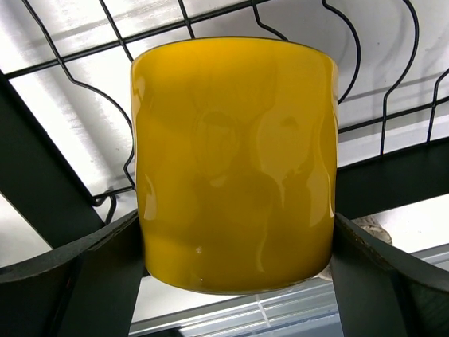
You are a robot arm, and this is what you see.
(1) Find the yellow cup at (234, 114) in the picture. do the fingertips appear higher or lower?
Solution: lower
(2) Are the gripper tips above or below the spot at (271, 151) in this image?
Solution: below
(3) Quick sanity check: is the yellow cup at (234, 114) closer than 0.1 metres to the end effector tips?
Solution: yes
